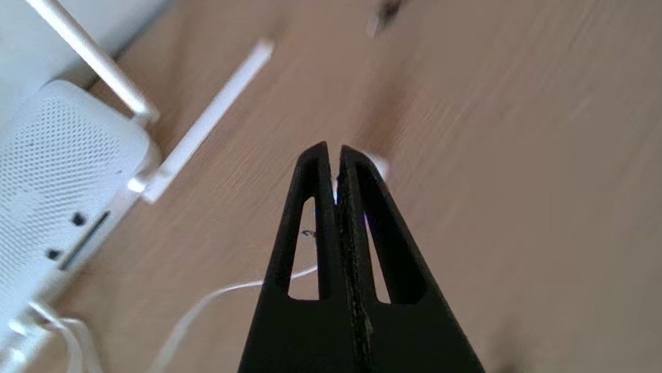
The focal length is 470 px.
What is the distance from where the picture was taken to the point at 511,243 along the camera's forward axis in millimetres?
366

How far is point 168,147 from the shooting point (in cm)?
40.1

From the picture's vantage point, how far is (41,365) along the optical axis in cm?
34.0

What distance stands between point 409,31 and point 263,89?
145mm

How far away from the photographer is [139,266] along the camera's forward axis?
14.37 inches

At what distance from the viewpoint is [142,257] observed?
367mm

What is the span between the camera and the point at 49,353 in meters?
0.34

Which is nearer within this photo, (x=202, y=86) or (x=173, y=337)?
(x=173, y=337)

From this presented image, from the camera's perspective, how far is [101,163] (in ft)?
1.22

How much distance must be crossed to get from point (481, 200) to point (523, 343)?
107 mm

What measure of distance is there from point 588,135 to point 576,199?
0.189ft

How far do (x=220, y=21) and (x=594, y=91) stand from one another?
33.9 cm

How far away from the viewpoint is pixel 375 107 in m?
0.41

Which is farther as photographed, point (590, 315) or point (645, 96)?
point (645, 96)

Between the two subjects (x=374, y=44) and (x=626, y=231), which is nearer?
(x=626, y=231)

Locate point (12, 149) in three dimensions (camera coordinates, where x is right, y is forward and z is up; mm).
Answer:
(-270, 375, 31)

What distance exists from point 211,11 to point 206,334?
0.30 meters

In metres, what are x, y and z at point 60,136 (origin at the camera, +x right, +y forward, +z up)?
(-0.229, 0.379, 0.043)

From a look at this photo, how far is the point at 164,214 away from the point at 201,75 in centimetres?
13.6

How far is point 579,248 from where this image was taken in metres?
0.36

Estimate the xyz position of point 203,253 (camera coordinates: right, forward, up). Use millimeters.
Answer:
(-102, 368, -53)
